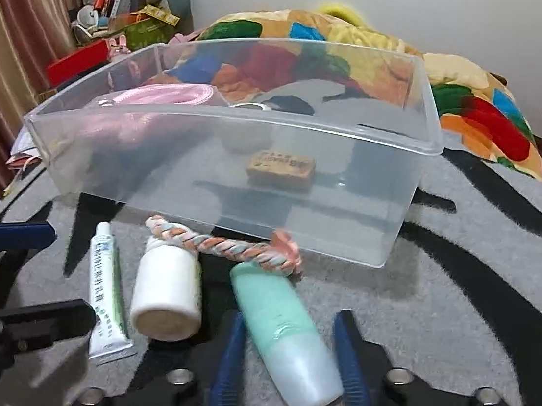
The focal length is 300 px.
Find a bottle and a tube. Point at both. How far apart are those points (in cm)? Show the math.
Bottle: at (301, 368), depth ≈ 10.1 cm
Tube: at (110, 343), depth ≈ 11.2 cm
Offset across the image ≈ 8.2 cm
Depth offset = 11.2 − 10.1 = 1.1 cm
Distance = √(offset across the image² + depth offset²) = √(8.2² + 1.1²) = 8.3 cm
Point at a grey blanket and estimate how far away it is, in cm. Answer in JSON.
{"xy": [486, 292], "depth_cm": 13.1}
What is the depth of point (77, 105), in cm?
18.3
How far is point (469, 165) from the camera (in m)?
0.208
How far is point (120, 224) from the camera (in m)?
0.172
